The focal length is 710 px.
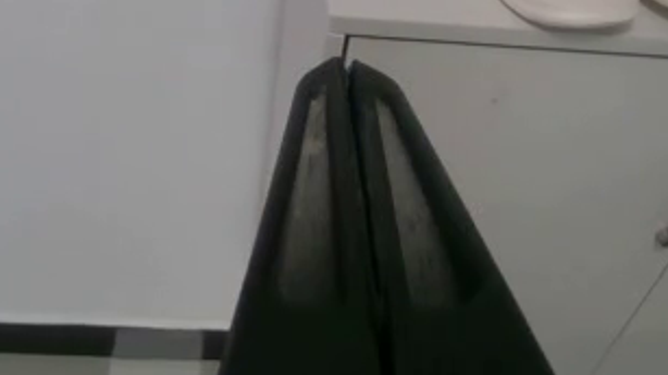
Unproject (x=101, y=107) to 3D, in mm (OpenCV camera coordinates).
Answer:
(-210, -71, 617)

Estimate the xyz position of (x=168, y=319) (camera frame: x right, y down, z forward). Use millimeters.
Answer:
(-201, 156, 852)

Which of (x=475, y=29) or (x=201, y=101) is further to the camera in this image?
(x=201, y=101)

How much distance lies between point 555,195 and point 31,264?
59.0 cm

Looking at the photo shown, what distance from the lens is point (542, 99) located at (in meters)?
0.333

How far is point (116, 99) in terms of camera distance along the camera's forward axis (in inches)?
24.13

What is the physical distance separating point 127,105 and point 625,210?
16.44 inches

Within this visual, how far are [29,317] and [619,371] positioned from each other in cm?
63.4

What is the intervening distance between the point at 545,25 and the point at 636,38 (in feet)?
0.148

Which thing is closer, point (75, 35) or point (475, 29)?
point (475, 29)

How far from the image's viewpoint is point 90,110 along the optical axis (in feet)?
2.028

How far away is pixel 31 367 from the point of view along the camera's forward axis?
85.2 centimetres

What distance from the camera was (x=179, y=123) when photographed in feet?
2.090

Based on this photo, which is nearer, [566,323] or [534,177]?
[534,177]

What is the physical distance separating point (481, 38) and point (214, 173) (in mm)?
425

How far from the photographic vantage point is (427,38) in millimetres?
299

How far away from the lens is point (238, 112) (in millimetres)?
635

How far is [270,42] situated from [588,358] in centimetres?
33.9

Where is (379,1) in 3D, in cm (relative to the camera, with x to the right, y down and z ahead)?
(1.9, -8.0, 30.0)

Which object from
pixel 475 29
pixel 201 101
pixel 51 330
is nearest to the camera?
pixel 475 29

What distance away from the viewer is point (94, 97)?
609mm

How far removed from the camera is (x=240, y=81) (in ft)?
2.010

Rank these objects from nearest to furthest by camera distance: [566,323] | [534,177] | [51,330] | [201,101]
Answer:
[534,177] < [566,323] < [201,101] < [51,330]
